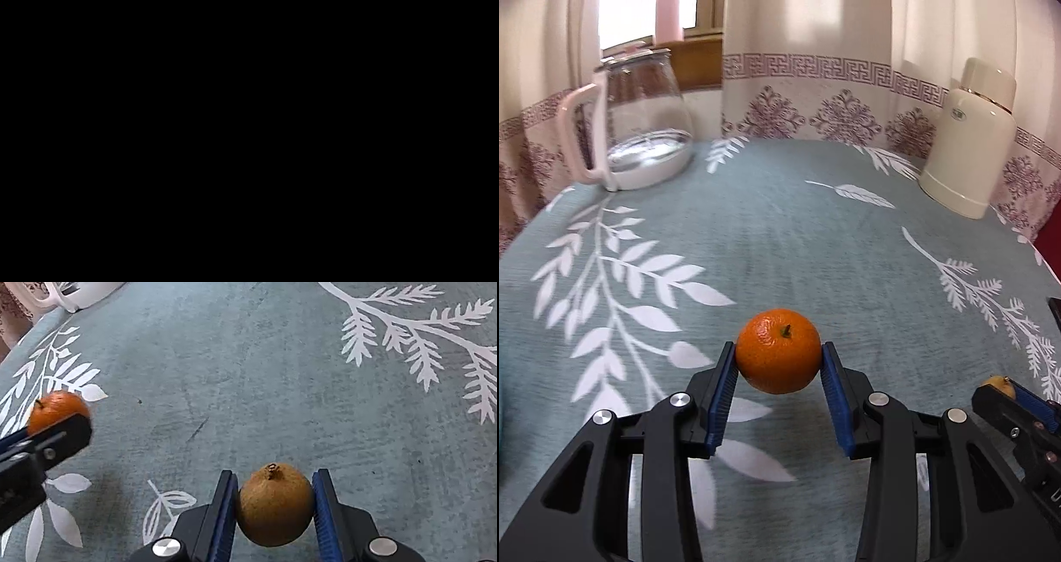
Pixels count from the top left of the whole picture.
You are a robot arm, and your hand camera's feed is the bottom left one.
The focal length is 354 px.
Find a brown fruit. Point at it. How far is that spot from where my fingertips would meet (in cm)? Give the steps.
Where the fingertips would meet: pixel (277, 487), depth ≈ 12.9 cm
Brown fruit: pixel (274, 504), depth ≈ 10.7 cm
Forward = object depth − fingertip depth = 10.7 − 12.9 = -2.2 cm
Right of the fingertips ≈ -0.1 cm
Down from the fingertips ≈ -0.1 cm
Straight-line distance = √(forward² + right² + down²) = √((-2.2)² + (-0.1)² + (-0.1)²) = 2.2 cm
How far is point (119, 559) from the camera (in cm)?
15.2
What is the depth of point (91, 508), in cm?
18.2
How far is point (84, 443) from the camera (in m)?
0.17
